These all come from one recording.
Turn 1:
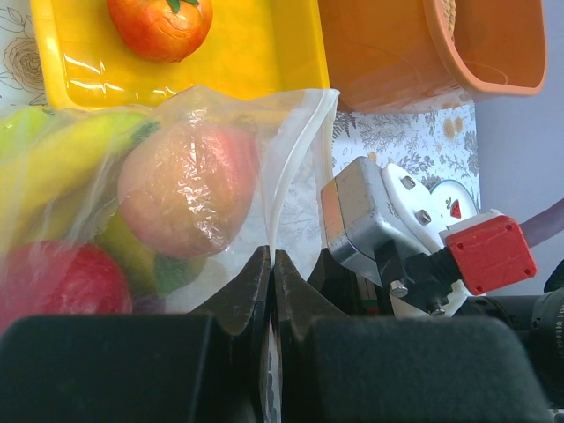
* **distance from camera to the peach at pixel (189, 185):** 170 mm
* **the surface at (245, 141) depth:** 176 mm
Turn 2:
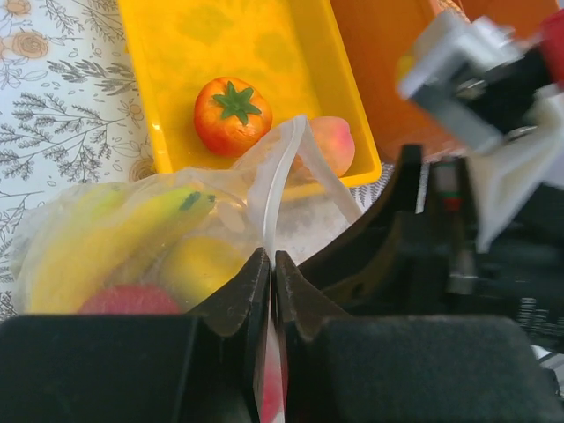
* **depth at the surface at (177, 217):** 233 mm
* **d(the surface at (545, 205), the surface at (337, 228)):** 311 mm
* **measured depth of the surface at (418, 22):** 349 mm
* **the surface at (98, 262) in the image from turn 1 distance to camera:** 191 mm
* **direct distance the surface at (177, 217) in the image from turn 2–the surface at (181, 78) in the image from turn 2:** 210 mm
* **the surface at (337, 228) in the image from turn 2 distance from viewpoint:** 431 mm
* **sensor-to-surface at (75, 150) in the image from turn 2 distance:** 316 mm
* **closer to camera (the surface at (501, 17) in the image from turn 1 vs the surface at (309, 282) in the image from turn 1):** the surface at (309, 282) in the image from turn 1
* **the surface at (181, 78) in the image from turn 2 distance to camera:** 375 mm
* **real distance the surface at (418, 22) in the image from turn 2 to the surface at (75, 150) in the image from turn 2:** 359 mm
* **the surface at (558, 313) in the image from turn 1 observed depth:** 147 mm
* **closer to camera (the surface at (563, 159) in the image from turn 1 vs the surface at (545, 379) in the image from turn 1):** the surface at (545, 379) in the image from turn 1
